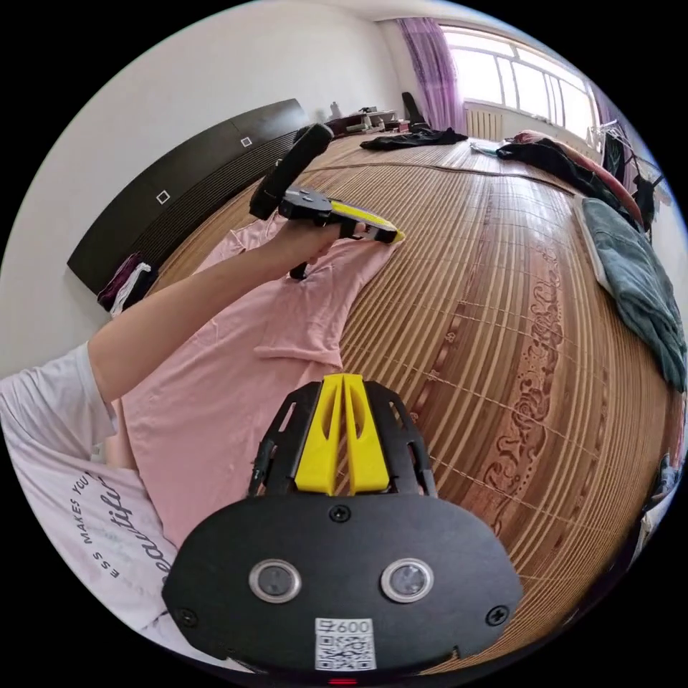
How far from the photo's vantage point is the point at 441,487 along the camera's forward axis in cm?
14.3

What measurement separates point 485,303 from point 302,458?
0.814 feet

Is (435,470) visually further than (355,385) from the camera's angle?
Yes

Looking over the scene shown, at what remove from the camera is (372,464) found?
2.55 inches

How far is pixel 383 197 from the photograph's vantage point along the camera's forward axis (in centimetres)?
37.4

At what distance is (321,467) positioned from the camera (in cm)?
6.4

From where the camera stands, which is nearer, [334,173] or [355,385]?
[355,385]

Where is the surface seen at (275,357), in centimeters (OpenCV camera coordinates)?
(-9.5, 0.4, 26.8)

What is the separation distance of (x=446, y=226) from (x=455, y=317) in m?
0.197

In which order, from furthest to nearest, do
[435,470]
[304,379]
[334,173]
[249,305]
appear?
[334,173], [249,305], [304,379], [435,470]

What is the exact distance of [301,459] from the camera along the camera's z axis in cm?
6.6

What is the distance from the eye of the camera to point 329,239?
244 millimetres

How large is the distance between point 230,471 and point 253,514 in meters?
0.251

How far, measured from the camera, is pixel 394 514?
0.043 m

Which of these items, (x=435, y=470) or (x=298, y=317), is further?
(x=298, y=317)

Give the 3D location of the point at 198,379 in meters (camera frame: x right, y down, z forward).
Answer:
(-0.261, 0.045, 0.305)

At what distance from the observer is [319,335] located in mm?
258

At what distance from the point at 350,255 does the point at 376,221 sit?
6.8cm

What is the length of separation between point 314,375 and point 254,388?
0.093 meters

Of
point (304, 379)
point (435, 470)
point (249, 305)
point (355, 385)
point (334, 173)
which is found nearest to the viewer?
point (355, 385)

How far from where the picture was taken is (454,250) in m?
0.254

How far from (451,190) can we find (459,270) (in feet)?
0.945

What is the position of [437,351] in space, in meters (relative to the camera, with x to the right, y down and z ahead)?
(0.098, -0.003, 0.202)
